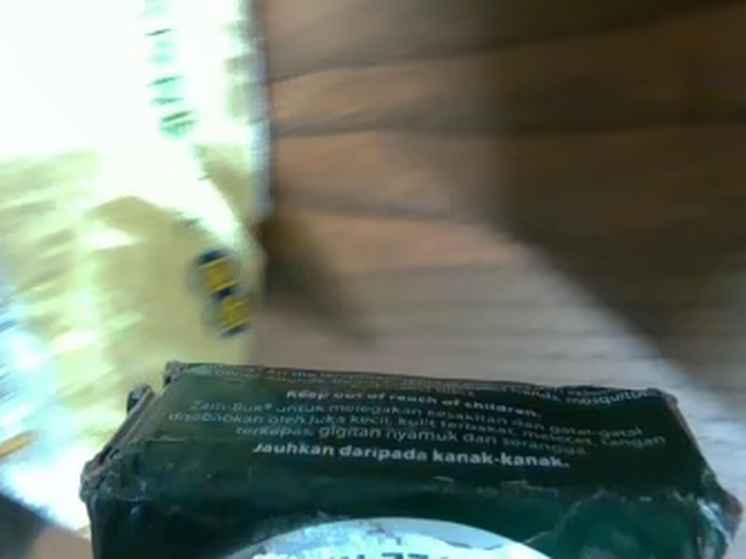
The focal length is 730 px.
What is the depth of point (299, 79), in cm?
13.9
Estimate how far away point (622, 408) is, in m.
0.079
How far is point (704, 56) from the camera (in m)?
0.091
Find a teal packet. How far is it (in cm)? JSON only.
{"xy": [408, 553], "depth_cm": 6.6}
